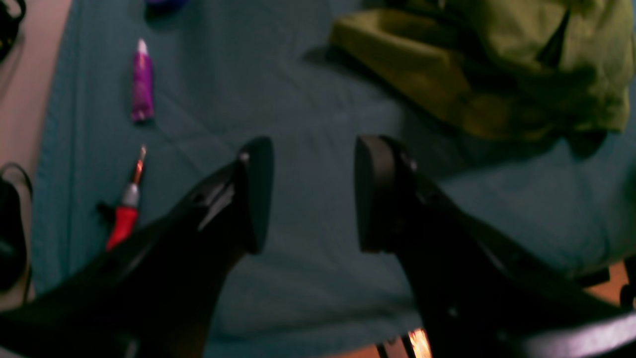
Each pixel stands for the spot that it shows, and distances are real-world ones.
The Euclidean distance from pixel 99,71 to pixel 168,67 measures 8.1 centimetres.
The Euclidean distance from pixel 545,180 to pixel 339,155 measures 17.5 centimetres.
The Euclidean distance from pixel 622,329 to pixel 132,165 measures 32.1 centimetres.
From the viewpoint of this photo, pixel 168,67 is 28.7 centimetres away.
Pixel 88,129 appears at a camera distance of 27.4 centimetres.
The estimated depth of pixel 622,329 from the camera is 4.2 centimetres.
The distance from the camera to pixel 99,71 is 29.3 centimetres.
